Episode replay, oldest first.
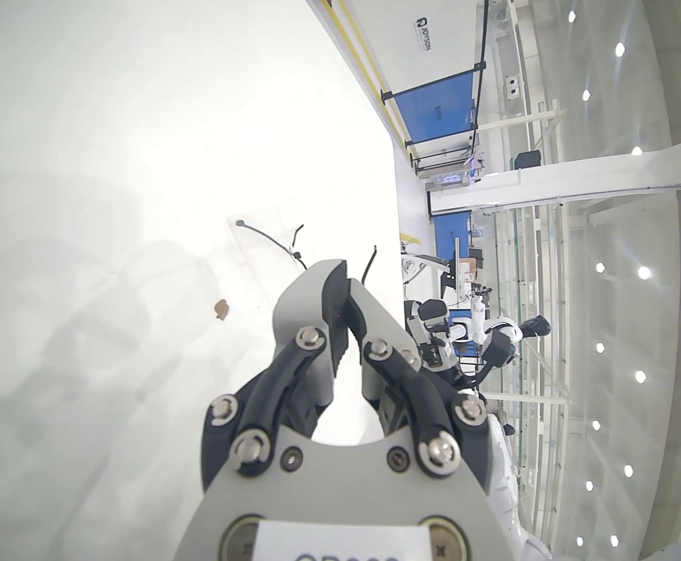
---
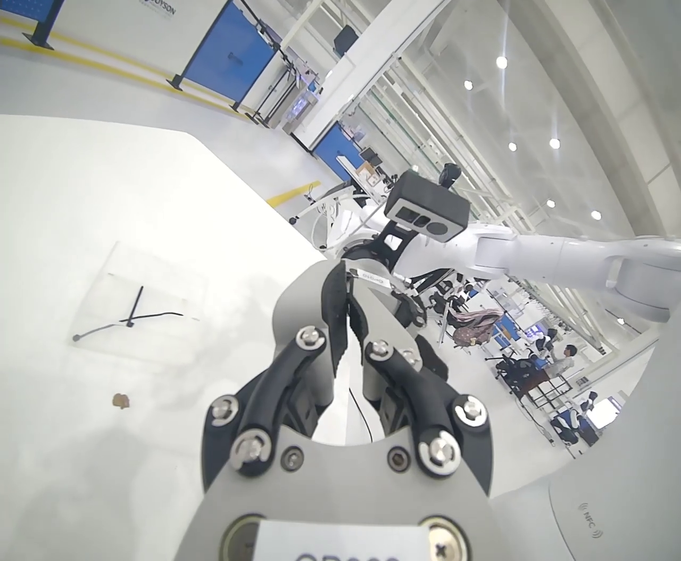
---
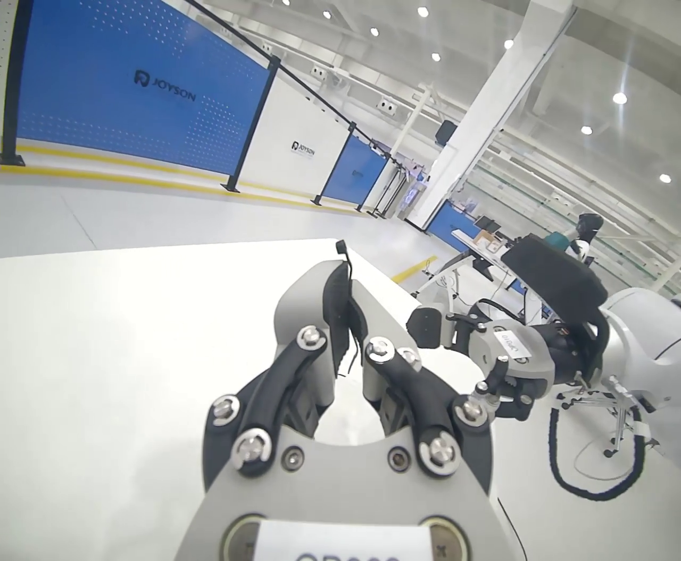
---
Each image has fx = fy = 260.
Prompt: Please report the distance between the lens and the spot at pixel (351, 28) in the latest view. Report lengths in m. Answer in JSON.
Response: {"answer_m": 4.88}

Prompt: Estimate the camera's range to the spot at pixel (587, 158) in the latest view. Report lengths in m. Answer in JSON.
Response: {"answer_m": 4.59}

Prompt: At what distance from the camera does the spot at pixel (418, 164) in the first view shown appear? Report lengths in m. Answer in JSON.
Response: {"answer_m": 4.63}

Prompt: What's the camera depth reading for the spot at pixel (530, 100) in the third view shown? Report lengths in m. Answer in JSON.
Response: {"answer_m": 4.54}

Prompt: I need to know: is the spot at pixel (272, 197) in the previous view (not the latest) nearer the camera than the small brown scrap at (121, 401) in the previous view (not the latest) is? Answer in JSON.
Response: {"answer": false}

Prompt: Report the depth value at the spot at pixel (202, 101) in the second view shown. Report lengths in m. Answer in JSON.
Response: {"answer_m": 2.88}

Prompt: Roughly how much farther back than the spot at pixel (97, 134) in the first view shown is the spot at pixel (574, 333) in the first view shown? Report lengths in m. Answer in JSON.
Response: {"answer_m": 4.69}

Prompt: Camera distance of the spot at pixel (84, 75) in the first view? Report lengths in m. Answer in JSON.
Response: {"answer_m": 0.10}

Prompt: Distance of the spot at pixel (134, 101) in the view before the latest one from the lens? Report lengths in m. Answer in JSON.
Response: {"answer_m": 1.81}

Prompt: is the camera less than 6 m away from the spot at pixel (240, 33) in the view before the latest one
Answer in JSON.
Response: {"answer": true}

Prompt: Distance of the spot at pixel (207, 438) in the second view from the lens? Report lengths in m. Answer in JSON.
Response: {"answer_m": 0.06}

